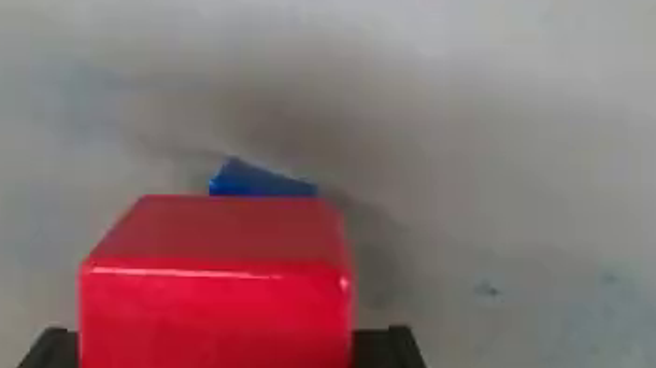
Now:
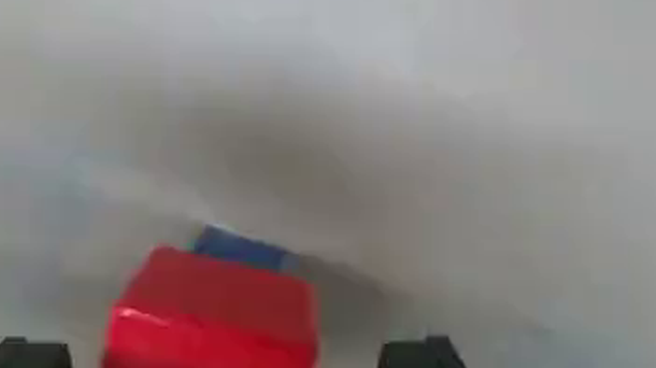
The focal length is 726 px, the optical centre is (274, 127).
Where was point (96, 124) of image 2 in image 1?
[103, 41]
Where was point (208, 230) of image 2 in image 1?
[231, 161]
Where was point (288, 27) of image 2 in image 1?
out of view
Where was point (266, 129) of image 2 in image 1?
[299, 47]
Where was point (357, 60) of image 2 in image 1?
out of view
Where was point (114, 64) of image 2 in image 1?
out of view
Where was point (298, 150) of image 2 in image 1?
[336, 71]
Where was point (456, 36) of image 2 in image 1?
out of view
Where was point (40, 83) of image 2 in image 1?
out of view
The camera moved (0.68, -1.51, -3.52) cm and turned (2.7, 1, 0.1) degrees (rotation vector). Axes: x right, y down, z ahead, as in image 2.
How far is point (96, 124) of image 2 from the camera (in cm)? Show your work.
Match in image 1: (103, 41)
Lens distortion: small
With the camera's turn undone = (103, 41) rotated by (-2.7, -1, -0.1) degrees = (90, 76)
Shift in y = 76 - 124 = -48 px
Pixels from centre = 76 - 127 = -51 px
Depth = (focal length × move down - pixels from centre × move ahead) / shift = (726 × (-1.51) - (-51) × (-3.52)) / (-48) = (-1096.26 - 179.52) / (-48) = -1275.78 / (-48) = 26.6 cm
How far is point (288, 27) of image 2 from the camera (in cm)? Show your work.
Match in image 1: out of view, so can't triangulate
Estimated depth ≈ 26.0 cm
